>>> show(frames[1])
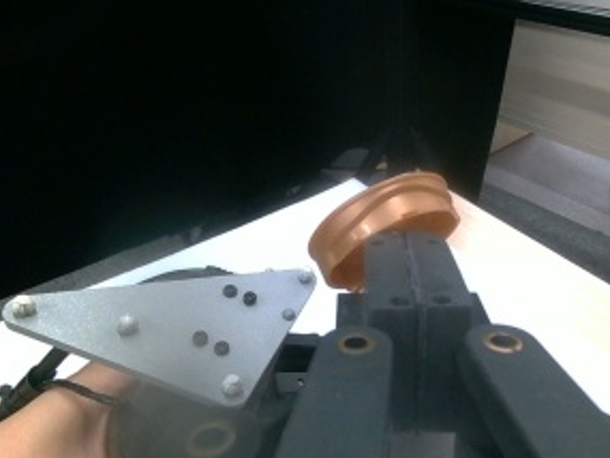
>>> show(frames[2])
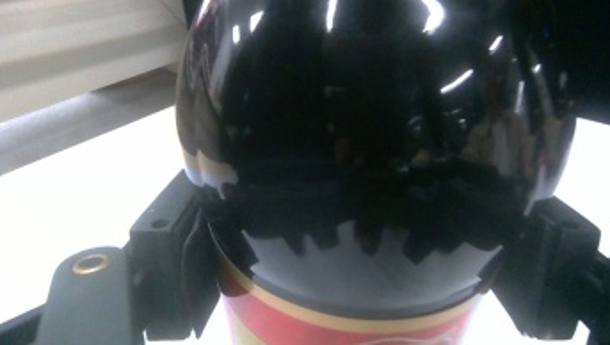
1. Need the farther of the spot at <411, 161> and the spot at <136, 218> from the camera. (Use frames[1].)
The spot at <411, 161>.
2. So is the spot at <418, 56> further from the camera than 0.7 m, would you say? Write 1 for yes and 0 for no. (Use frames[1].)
1
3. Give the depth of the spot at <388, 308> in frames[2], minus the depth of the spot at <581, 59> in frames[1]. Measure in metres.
-1.24 m.
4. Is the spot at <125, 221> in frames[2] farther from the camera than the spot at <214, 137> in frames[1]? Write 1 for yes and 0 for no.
0
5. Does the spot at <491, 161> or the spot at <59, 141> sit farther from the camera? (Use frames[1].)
The spot at <491, 161>.
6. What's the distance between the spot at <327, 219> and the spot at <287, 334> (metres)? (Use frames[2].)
0.03 m.
